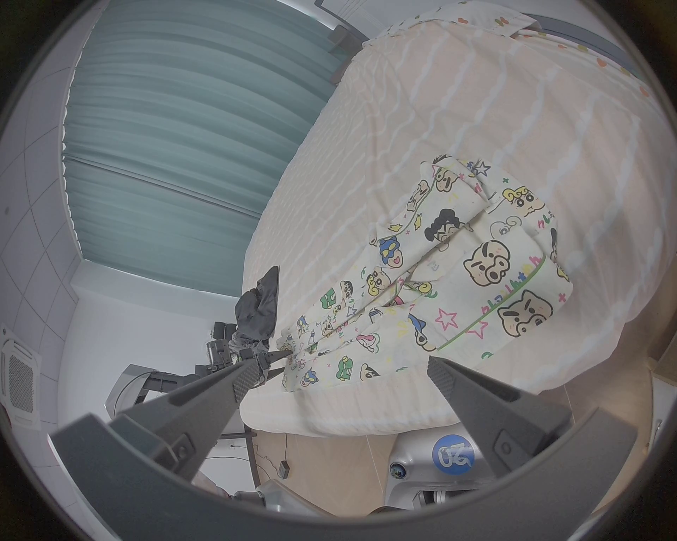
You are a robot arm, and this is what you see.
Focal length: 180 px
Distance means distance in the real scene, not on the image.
* **line length the point at 270,125 to the point at 266,287:** 132 centimeters.
* **the point at 204,261 or the point at 270,125 farther away:** The point at 204,261.
* **sensor-to-point at 266,287 distance:** 71 centimeters.
* **the point at 320,435 depth from viewpoint:** 36 centimeters.
* **the point at 209,203 z-depth:** 151 centimeters.
* **range to the point at 316,156:** 74 centimeters.
* **camera range to the point at 255,119:** 109 centimeters.
